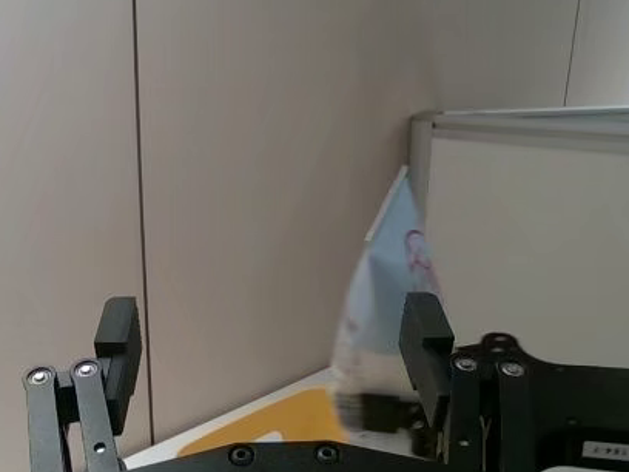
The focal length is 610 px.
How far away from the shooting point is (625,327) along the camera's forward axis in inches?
29.48

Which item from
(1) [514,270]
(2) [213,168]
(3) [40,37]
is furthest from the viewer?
(1) [514,270]

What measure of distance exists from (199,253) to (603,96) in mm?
974

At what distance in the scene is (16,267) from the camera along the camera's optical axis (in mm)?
515

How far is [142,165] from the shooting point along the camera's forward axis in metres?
0.594

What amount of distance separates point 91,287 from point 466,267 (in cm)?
52.4

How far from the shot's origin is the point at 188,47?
0.583 metres

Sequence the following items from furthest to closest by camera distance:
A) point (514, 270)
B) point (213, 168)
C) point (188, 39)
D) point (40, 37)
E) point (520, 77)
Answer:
point (520, 77)
point (514, 270)
point (213, 168)
point (188, 39)
point (40, 37)

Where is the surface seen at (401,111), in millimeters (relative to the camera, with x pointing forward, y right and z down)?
(861, 118, -172)

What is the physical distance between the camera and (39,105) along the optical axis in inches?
19.41

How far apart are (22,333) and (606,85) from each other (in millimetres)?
1200

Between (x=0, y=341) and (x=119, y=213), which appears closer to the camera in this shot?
(x=0, y=341)

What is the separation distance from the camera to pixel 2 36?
453mm

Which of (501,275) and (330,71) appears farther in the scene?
(501,275)

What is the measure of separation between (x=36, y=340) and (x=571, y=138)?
0.629m

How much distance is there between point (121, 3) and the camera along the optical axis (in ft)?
1.705

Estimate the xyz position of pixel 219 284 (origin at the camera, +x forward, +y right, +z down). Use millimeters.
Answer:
(728, -116, 59)

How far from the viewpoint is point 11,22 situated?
17.92 inches

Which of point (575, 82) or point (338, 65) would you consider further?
point (575, 82)

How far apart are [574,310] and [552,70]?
557 millimetres

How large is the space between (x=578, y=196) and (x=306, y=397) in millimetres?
408

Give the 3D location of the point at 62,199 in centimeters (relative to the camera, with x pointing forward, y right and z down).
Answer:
(53.5, -23.1, -3.3)

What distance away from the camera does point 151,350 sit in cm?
66.2
